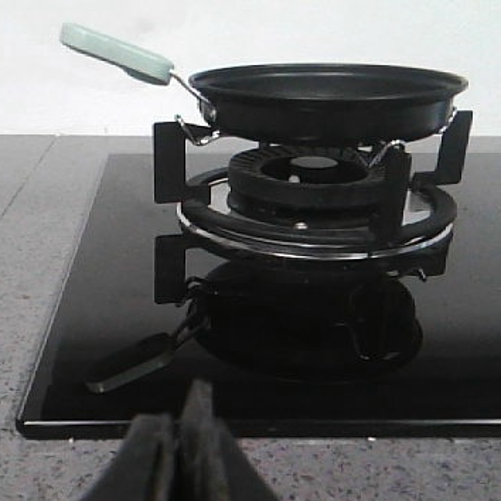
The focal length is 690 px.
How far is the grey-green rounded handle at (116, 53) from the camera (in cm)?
37.2
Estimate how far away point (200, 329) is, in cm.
31.8
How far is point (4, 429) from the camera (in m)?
0.252
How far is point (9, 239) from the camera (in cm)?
43.3
